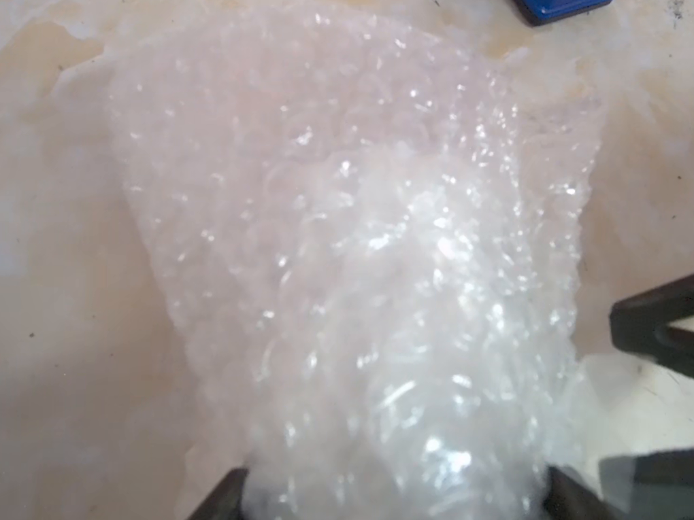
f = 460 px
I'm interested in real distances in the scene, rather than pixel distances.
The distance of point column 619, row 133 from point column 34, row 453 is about 26.3 centimeters.
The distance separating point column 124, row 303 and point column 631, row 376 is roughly 19.2 centimeters.
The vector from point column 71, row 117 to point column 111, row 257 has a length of 5.5 centimeters.
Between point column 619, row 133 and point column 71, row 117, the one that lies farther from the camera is point column 619, row 133.
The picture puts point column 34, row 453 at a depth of 14.8 centimeters.
